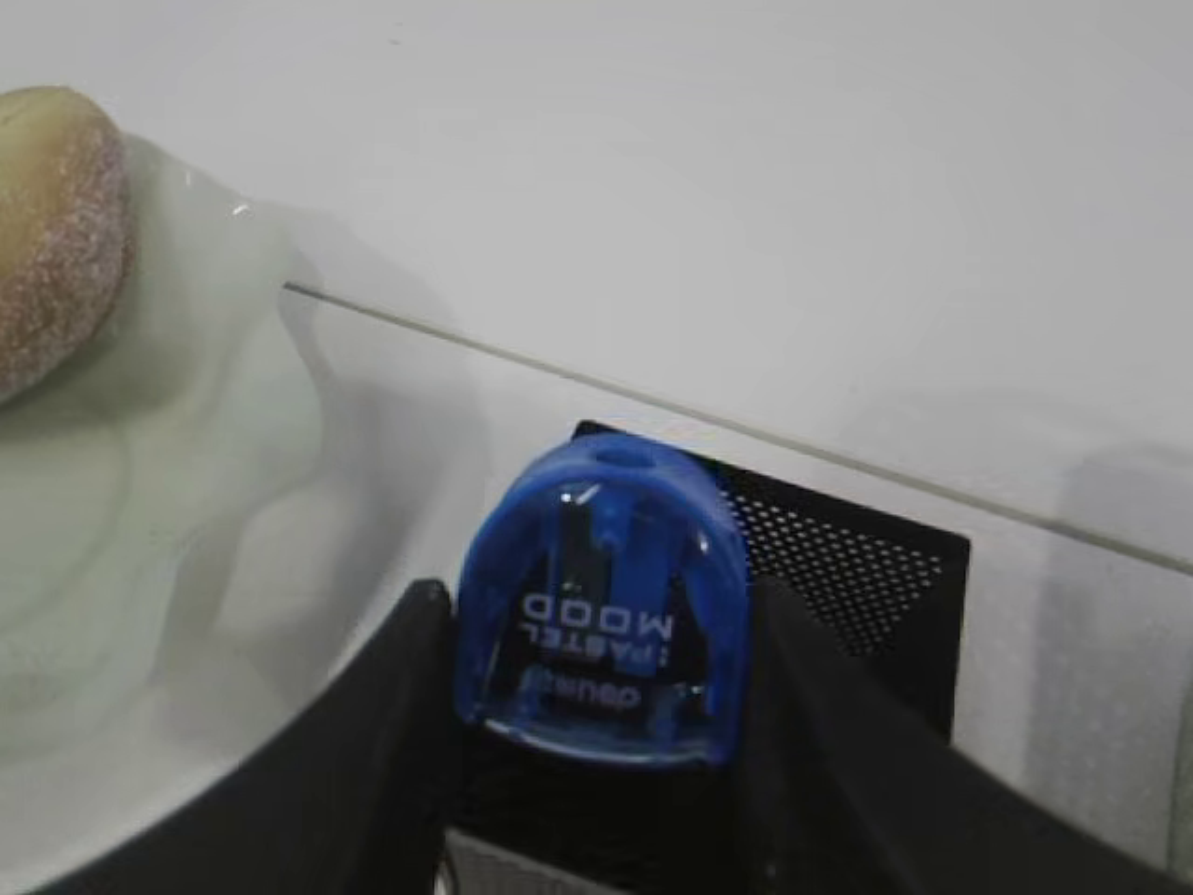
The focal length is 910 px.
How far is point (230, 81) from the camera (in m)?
0.397
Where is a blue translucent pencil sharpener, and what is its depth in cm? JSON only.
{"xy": [606, 597], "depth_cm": 10.6}
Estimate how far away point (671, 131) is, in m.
0.394
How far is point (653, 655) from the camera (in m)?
0.106
